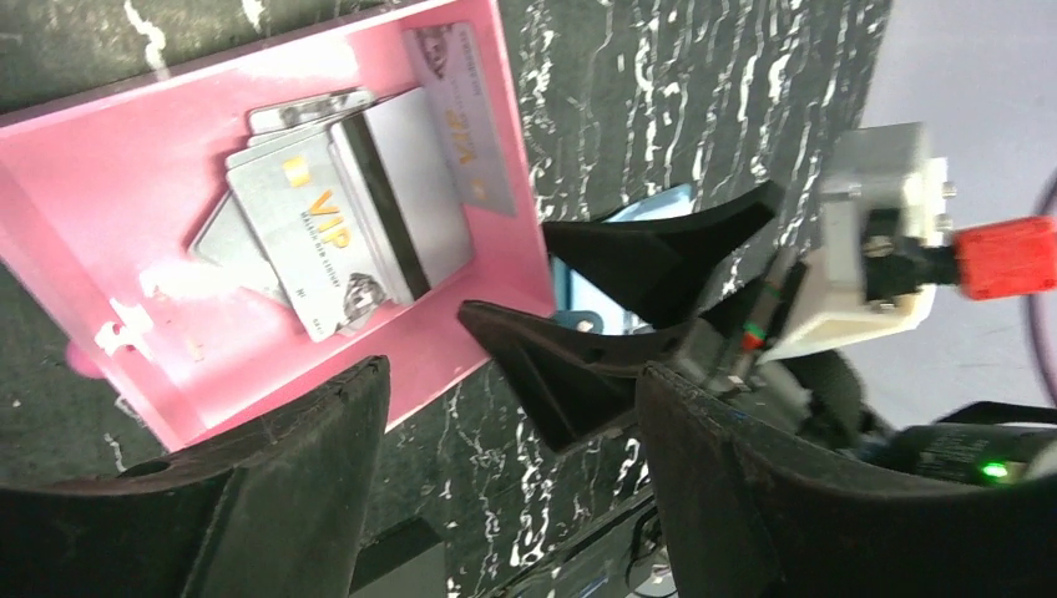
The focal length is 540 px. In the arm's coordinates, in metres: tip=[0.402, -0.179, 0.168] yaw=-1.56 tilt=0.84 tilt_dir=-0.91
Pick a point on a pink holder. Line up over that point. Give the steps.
Pink holder: at (203, 351)
Where the gripper would land: (316, 254)
Gap right in the picture ≈ -0.050 m
Gap up in the picture ≈ -0.037 m
Picture right, in the arm's axes = (cos(yaw), sin(yaw)) = (cos(-1.56), sin(-1.56)) = (0.011, -1.000)
Picture up, in the arm's axes = (-sin(yaw), cos(yaw)) = (1.000, 0.011)
Move = gap right × picture right + gap up × picture up = -0.050 × (0.011, -1.000) + (-0.037) × (1.000, 0.011) = (-0.038, 0.050) m
Target = tip + move = (0.402, -0.179) + (-0.038, 0.050) = (0.364, -0.129) m
Distance to move = √((-0.038)² + 0.050²) = 0.063 m
Lined up to begin with (within 0.02 m)? 0.063 ≥ 0.02, so no
